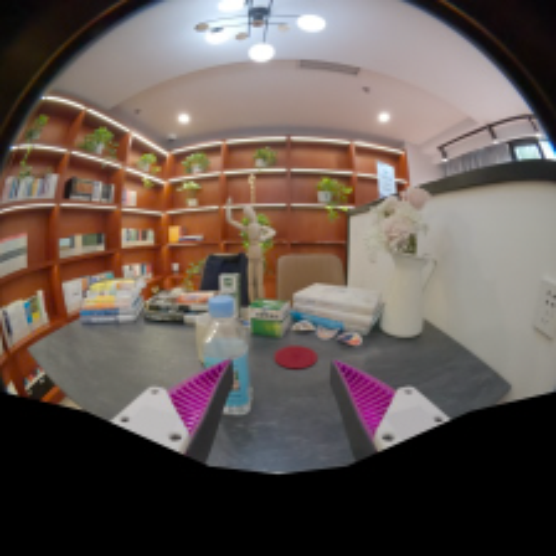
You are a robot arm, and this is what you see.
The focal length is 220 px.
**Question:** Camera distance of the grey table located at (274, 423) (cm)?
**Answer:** Maybe 24.9 cm.

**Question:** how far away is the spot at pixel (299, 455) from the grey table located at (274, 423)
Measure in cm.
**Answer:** approx 6.8 cm

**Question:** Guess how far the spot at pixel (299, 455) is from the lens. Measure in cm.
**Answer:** 18.9 cm or so.

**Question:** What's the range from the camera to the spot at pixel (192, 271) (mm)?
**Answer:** The depth is 2602 mm.

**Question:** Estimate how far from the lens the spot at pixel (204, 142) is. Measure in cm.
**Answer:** That's 235.1 cm.

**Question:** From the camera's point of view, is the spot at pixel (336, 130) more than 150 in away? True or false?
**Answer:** False.

